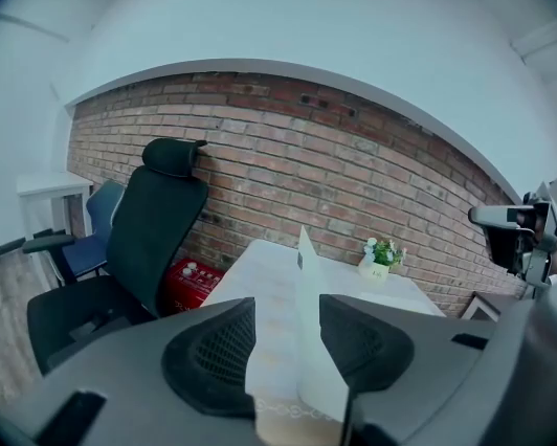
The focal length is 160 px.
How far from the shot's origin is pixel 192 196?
486mm

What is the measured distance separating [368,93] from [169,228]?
32.92 inches

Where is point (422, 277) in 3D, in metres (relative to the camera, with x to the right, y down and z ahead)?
(0.764, 0.296, 0.634)

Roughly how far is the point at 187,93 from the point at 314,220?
33.42 inches

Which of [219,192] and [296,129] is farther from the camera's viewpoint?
[219,192]

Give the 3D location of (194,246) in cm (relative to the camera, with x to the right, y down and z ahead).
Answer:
(-42.6, 11.9, 74.6)

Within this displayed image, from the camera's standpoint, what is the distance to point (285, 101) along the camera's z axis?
1.792ft

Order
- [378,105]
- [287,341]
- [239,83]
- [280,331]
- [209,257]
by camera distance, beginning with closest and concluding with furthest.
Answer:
1. [287,341]
2. [280,331]
3. [378,105]
4. [239,83]
5. [209,257]

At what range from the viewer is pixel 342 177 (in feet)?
1.937

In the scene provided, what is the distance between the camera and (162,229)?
47.3 centimetres

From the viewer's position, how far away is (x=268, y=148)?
601 mm

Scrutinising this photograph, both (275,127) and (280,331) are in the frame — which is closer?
(280,331)

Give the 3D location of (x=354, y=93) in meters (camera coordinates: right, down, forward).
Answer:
(0.278, -0.485, 0.455)

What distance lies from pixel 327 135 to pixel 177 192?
0.598 m

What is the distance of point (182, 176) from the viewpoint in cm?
51.4

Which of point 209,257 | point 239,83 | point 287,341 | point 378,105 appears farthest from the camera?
point 209,257

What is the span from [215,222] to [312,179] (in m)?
0.468

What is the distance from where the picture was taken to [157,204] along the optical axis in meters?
0.505

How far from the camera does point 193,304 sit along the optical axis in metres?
0.582

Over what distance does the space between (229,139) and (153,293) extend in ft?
2.123

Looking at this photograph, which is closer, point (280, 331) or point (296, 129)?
point (280, 331)

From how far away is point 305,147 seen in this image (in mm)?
583

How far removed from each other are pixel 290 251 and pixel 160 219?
50.7cm
